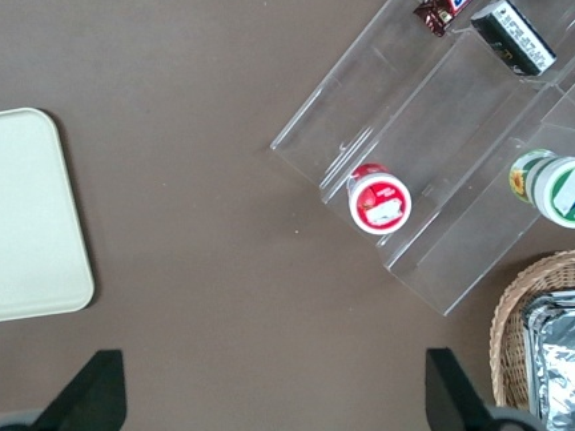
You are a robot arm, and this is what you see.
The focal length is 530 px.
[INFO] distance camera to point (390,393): 27.3 inches
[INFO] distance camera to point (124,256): 26.2 inches
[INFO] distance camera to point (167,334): 27.1 inches
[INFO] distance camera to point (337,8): 22.4 inches
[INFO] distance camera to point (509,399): 25.3 inches
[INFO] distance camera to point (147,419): 28.5 inches
